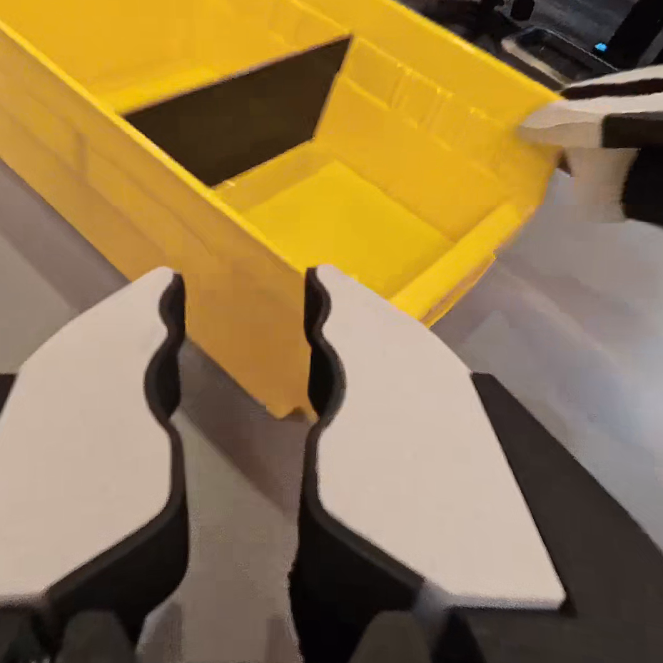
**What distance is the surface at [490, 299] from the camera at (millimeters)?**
~362 mm

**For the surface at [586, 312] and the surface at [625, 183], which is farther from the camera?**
the surface at [586, 312]

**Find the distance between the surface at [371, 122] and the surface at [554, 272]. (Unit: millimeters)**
~153 mm

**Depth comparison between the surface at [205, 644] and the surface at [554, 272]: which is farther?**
the surface at [554, 272]

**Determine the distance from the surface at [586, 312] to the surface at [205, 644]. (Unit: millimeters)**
~295 mm

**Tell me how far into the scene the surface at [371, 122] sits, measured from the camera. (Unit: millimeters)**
~373 mm

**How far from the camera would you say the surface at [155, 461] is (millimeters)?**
~75 mm

